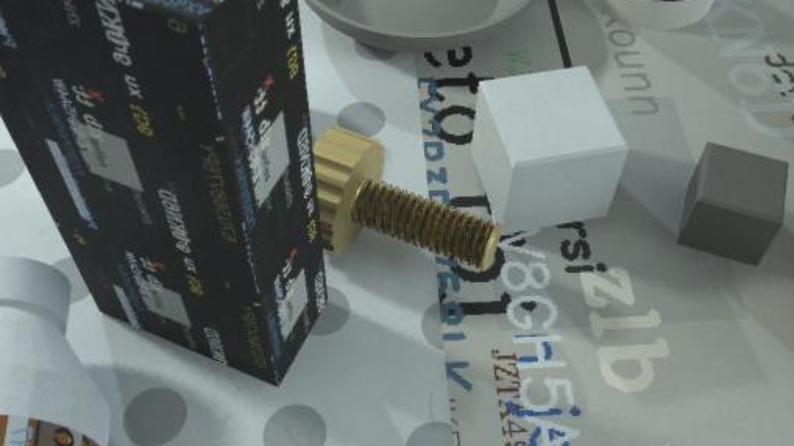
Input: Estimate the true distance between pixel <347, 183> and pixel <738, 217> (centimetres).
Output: About 12.1 cm
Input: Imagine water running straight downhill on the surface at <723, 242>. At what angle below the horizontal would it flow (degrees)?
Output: About 90°
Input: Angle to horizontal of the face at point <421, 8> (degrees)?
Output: About 0°
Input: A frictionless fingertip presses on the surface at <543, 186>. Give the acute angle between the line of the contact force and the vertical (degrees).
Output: About 90°
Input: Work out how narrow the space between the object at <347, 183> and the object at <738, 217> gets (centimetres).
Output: About 6.1 cm
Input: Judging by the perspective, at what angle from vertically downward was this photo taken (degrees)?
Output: About 36°
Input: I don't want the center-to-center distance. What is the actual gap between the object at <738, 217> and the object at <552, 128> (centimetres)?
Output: About 2.4 cm
